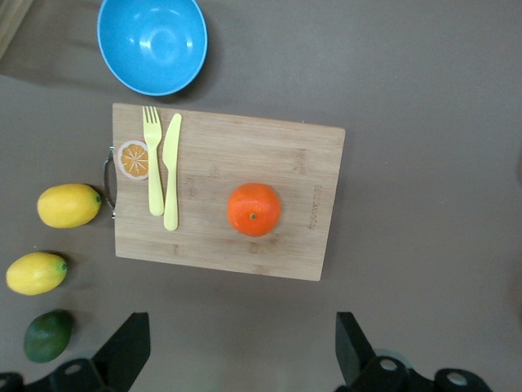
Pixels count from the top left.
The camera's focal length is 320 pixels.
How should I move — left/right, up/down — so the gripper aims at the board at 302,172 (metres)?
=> 0.065 right, then 0.076 up
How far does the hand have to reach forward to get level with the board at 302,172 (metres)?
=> 0.298
